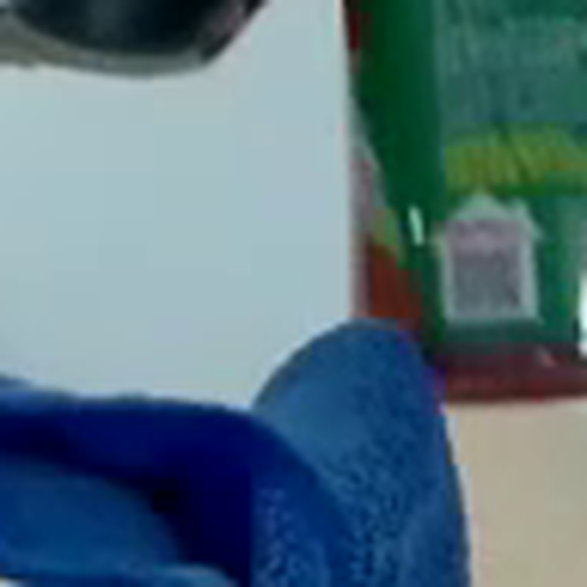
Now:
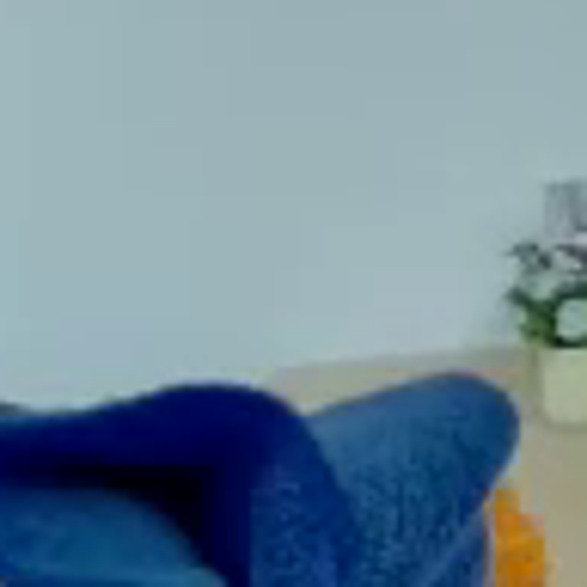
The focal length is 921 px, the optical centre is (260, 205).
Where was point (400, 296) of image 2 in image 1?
hidden
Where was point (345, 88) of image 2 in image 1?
hidden
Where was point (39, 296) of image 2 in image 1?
[173, 217]
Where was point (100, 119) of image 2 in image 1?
[295, 47]
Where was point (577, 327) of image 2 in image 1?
out of view
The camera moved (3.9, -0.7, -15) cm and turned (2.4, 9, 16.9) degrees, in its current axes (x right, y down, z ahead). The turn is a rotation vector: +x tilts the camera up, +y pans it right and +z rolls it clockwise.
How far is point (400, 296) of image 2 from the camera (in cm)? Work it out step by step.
Match in image 1: hidden, so can't triangulate
Estimated depth ≈ 118.9 cm
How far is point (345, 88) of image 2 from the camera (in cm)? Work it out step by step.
Match in image 1: hidden, so can't triangulate
Estimated depth ≈ 117.3 cm
